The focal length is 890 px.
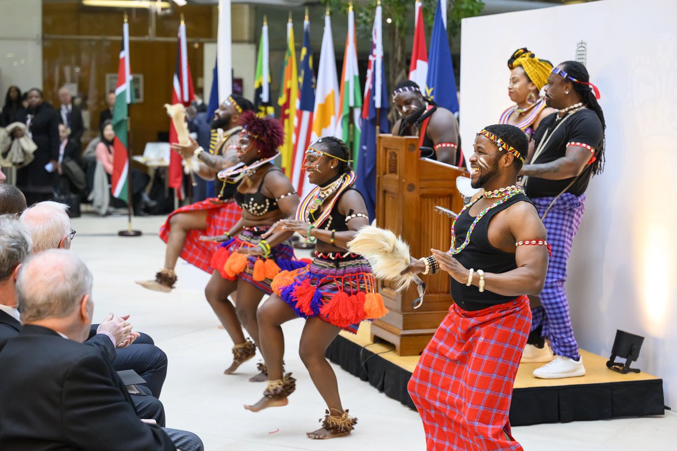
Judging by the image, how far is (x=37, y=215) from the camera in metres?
3.44

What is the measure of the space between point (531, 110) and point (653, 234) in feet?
3.35

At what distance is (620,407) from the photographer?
482 centimetres

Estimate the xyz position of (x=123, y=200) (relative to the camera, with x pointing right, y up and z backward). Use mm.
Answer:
(-3334, 389, -13766)

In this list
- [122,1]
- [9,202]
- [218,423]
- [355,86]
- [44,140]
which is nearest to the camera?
[9,202]

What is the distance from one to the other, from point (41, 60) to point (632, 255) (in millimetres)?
12759

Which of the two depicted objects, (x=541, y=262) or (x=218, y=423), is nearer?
(x=541, y=262)

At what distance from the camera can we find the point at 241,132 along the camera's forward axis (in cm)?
535

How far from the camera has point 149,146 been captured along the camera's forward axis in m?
14.1

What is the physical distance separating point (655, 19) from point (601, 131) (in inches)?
29.0

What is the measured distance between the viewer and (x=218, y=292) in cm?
551

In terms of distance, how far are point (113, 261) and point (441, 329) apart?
7.10m

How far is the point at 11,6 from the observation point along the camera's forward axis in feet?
48.8

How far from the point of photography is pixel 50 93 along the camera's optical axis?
15758 millimetres

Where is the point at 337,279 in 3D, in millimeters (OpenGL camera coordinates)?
(-4, -267, -4410)

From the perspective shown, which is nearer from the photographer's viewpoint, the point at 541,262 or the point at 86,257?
the point at 541,262

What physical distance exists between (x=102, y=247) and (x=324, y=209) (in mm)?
7014

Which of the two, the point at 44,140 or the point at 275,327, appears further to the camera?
the point at 44,140

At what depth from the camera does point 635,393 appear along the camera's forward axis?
4.83 m

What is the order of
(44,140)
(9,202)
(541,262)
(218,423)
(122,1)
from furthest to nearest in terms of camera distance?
(122,1) > (44,140) > (218,423) > (9,202) > (541,262)

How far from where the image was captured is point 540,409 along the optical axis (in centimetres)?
470

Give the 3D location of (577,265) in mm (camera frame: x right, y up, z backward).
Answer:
(1503, -254, -5590)

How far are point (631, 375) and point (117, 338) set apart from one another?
2.97 metres
